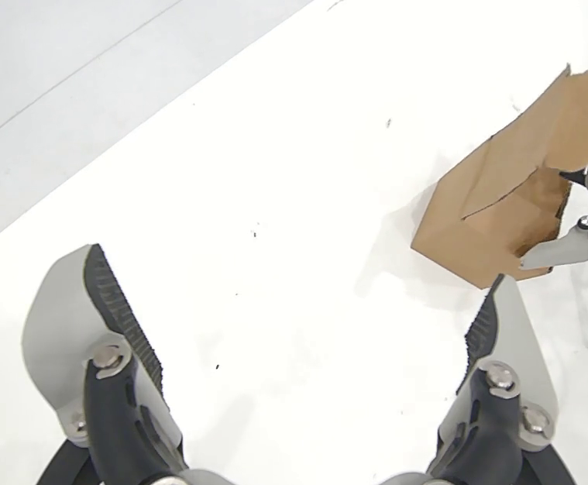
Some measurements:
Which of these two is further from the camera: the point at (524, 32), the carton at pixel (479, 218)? The point at (524, 32).
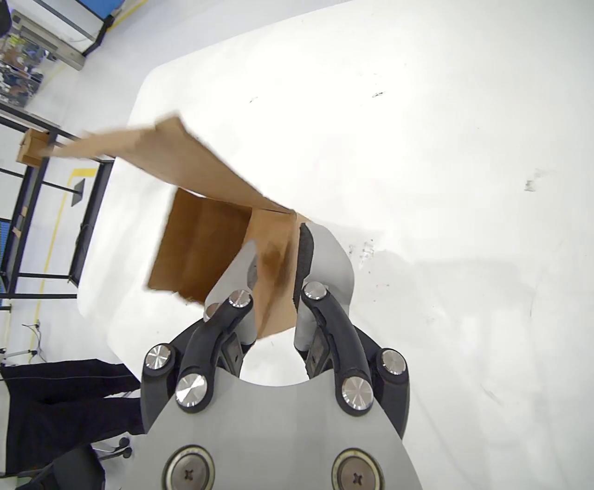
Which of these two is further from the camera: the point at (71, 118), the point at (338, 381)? The point at (71, 118).
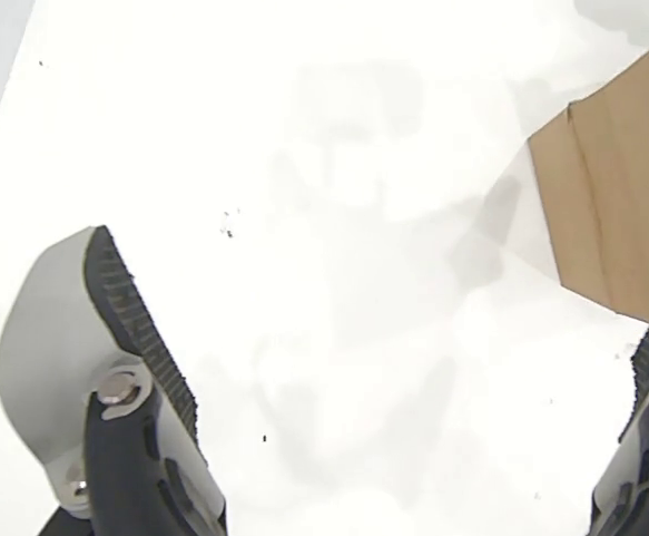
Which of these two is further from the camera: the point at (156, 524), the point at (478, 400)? The point at (478, 400).
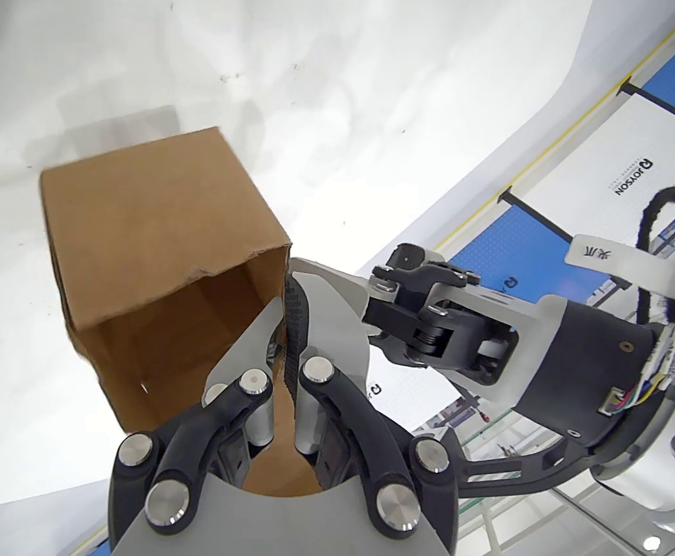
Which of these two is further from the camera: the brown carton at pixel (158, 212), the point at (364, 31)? The point at (364, 31).
